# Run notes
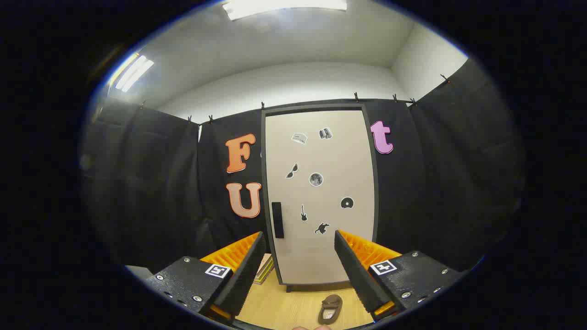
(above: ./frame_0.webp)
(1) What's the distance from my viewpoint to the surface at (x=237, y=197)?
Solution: 100.9 centimetres
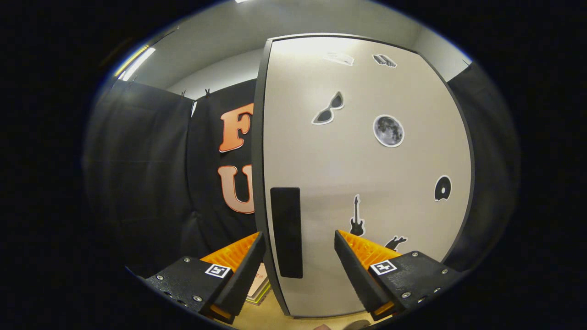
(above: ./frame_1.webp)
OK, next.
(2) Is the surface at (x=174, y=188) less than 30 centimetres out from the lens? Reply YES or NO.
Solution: NO
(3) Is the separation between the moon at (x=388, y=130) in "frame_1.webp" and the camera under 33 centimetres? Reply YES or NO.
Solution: YES
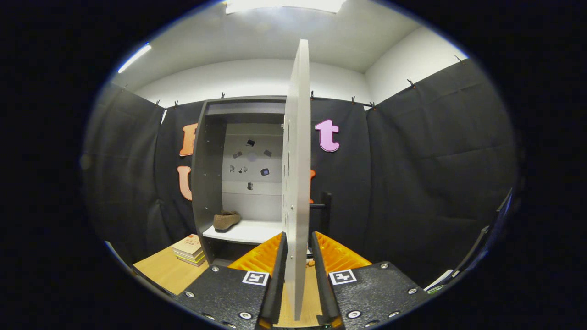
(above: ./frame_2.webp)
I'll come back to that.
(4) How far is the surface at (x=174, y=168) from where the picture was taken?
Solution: 87.4 centimetres
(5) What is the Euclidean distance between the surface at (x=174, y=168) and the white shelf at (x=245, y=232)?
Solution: 86.2 centimetres
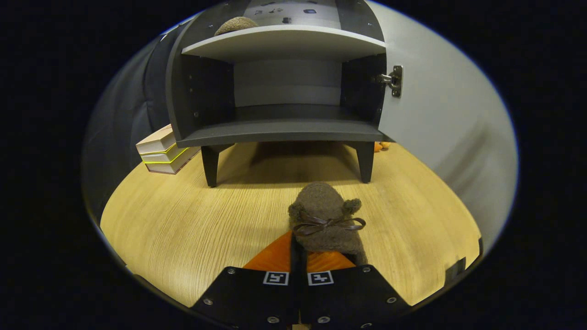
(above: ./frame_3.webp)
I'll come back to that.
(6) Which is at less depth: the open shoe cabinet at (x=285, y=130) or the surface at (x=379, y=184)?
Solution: The open shoe cabinet at (x=285, y=130)
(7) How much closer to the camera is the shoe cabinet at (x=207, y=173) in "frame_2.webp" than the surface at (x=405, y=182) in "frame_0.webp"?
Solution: 23.0 centimetres
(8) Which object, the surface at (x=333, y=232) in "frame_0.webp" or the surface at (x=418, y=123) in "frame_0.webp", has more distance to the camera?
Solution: The surface at (x=418, y=123) in "frame_0.webp"
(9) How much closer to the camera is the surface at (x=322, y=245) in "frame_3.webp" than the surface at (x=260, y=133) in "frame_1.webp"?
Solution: 7.7 centimetres
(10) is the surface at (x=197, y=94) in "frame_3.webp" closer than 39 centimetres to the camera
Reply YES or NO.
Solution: YES
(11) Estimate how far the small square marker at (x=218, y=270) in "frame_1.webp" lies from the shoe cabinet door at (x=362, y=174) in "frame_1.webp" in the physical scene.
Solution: 16.5 centimetres
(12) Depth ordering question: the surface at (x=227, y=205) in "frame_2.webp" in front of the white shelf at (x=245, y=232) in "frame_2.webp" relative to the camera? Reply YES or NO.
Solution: NO
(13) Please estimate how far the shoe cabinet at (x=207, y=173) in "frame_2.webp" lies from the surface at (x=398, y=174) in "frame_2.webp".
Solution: 105.2 centimetres
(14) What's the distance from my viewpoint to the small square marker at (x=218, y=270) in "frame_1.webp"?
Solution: 6.0 centimetres
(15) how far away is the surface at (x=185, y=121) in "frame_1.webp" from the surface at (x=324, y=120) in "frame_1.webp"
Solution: 108.7 centimetres
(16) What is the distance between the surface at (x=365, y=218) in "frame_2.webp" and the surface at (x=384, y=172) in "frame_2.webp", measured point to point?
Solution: 39.2 centimetres
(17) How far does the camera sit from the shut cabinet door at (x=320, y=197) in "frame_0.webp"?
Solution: 44.5 centimetres
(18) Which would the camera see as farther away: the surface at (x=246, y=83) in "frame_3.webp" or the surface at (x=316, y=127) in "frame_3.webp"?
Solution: The surface at (x=246, y=83) in "frame_3.webp"
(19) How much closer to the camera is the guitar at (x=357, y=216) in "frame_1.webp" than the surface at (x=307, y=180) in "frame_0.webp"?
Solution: 29.9 centimetres
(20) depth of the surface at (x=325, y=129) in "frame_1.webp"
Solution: 16.4 centimetres
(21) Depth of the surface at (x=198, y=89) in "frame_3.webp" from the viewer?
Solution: 19.7 centimetres
